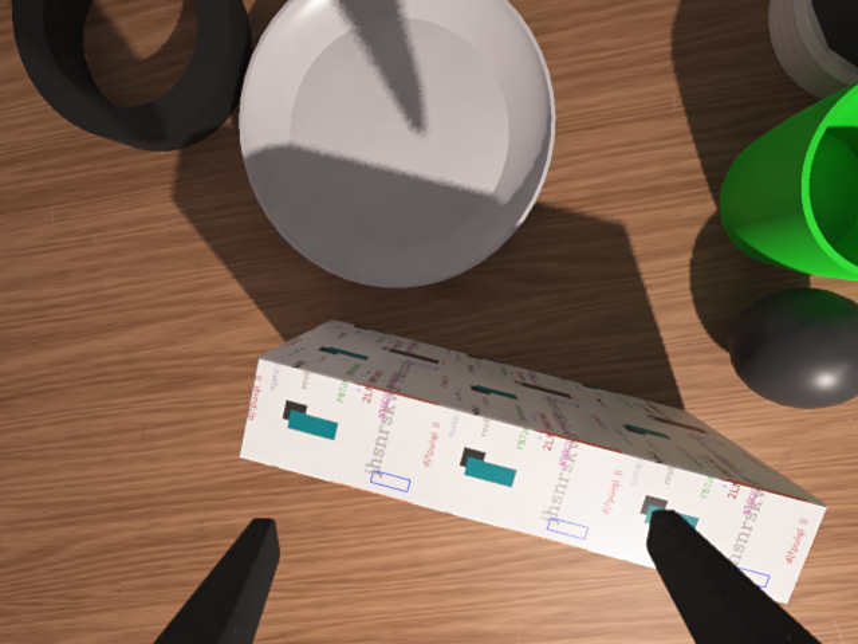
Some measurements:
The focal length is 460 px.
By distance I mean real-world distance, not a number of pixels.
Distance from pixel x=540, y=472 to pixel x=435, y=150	16cm
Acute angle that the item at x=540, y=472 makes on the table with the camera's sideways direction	14 degrees
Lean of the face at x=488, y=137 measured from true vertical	90 degrees
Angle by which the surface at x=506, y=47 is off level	33 degrees
